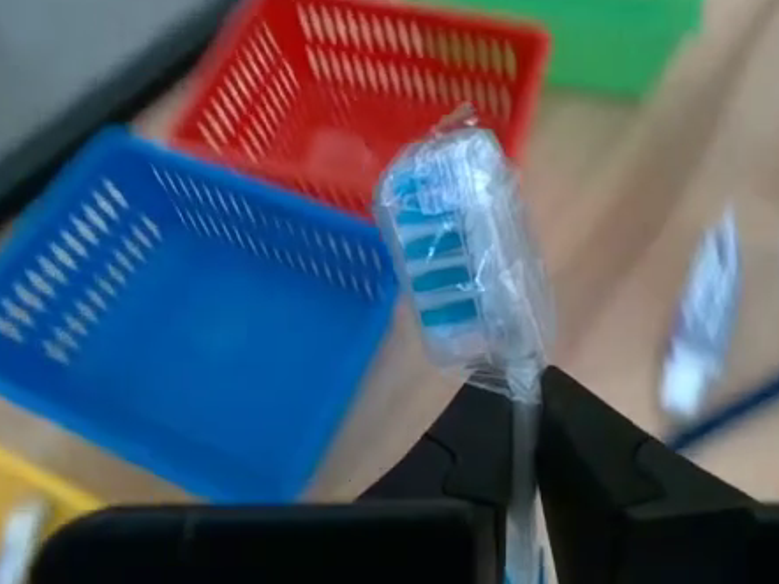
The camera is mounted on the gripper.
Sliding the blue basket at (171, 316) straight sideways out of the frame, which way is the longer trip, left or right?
right
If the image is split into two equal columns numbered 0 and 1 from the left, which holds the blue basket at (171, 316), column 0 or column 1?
column 0
